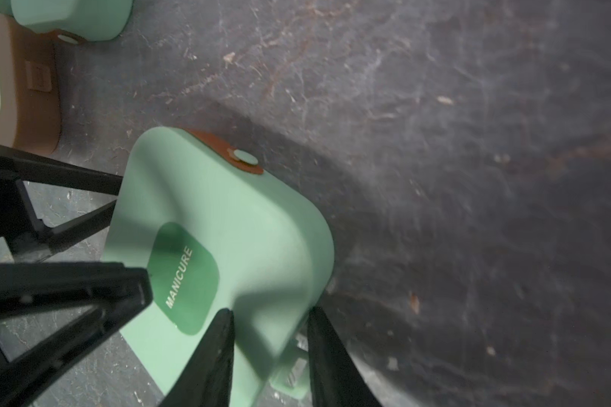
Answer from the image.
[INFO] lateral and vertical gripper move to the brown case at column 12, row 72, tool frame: 20.0 cm to the left, 7.3 cm up
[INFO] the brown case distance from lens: 19.3 cm
